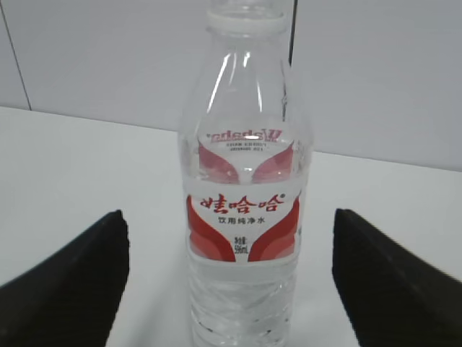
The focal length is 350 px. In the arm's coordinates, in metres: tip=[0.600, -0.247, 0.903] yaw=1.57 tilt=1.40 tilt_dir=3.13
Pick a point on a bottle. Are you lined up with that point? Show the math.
Bottle: at (246, 137)
Spot straight below the gripper: below the picture
Offset right in the picture ≈ 0.007 m
Offset up in the picture ≈ 0.042 m
Picture right, in the arm's axes = (cos(yaw), sin(yaw)) = (cos(1.57), sin(1.57)) = (0.001, 1.000)
Picture up, in the arm's axes = (-sin(yaw), cos(yaw)) = (-1.000, 0.001)
Move = offset right × picture right + offset up × picture up = 0.007 × (0.001, 1.000) + 0.042 × (-1.000, 0.001) = (-0.042, 0.007) m
New position = tip + move = (0.600, -0.247) + (-0.042, 0.007) = (0.558, -0.240) m
Length of the move = √((-0.042)² + 0.007²) = 0.043 m
Lined up (within 0.02 m)? 0.043 ≥ 0.02, so no
